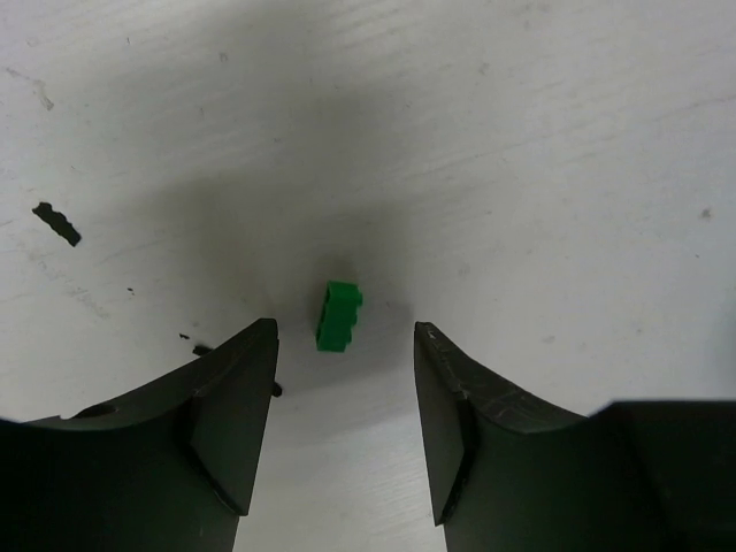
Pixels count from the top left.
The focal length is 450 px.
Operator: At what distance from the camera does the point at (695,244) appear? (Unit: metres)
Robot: The camera is 0.166 m from the point at (695,244).
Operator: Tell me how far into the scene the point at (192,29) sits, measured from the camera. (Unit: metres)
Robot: I'd estimate 0.104 m.
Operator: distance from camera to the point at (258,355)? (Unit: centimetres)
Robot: Estimated at 12.3 cm.
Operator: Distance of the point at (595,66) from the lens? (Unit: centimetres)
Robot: Around 12.4 cm.
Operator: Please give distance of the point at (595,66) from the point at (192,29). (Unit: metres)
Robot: Around 0.106 m, point to point.
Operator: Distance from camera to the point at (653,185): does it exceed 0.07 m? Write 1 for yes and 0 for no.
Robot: 1
